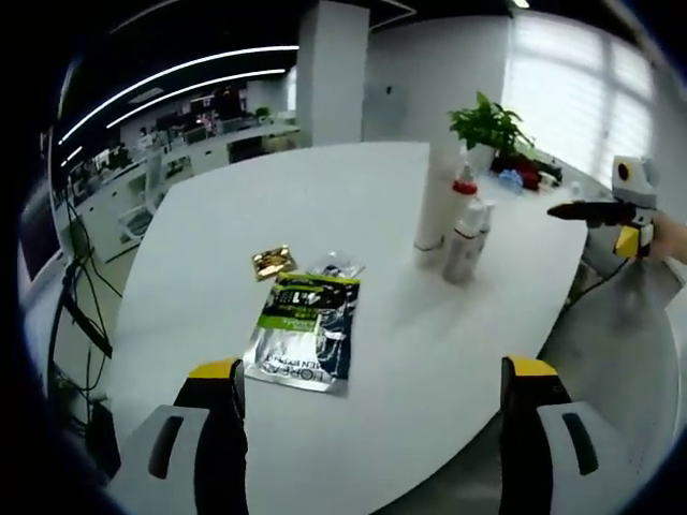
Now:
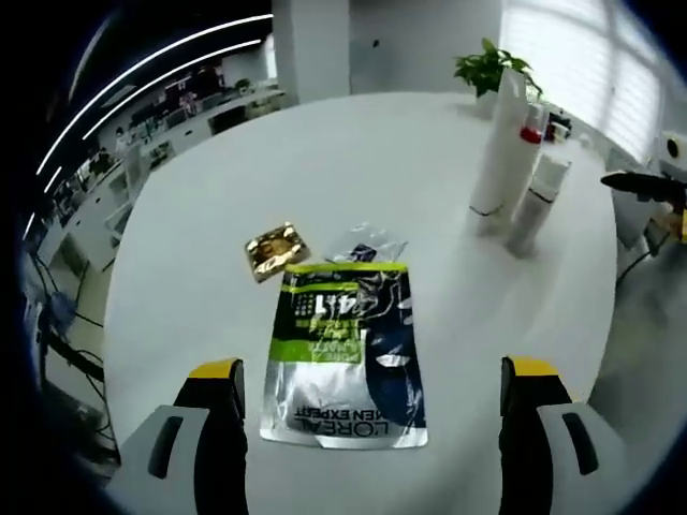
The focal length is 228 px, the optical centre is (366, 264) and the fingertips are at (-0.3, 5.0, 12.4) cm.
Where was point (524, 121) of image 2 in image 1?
[457, 177]
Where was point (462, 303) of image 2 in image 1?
[394, 309]
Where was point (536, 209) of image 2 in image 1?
[459, 245]
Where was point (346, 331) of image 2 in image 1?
[309, 314]
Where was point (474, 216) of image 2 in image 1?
[417, 251]
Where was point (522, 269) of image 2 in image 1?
[452, 293]
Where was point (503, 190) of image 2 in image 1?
[439, 231]
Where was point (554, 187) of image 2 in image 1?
[473, 226]
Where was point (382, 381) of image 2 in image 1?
[325, 347]
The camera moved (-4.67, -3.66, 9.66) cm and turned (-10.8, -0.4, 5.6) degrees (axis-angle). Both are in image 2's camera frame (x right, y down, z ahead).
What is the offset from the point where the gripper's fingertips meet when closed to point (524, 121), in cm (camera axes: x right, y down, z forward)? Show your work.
Match in image 1: (457, 177)
Lens distortion: too large to triangulate
Depth by eye ~ 15.0 cm
Right of the camera ~ 15.6 cm
Down from the camera ~ -14.1 cm
Offset = (right, down, depth) - fingertips = (15.6, -14.1, 15.0) - (-0.3, 5.0, 12.4) = (15.9, -19.1, 2.6) cm
Would the fingertips close on that exact spot? no
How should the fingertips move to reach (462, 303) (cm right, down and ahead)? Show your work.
Match in image 1: (394, 309)
Lens distortion: too large to triangulate
Depth by eye ~ 18.8 cm
Right of the camera ~ 8.5 cm
Down from the camera ~ 3.4 cm
Offset = (right, down, depth) - fingertips = (8.5, 3.4, 18.8) - (-0.3, 5.0, 12.4) = (8.8, -1.6, 6.4) cm
Would the fingertips close on that exact spot? no
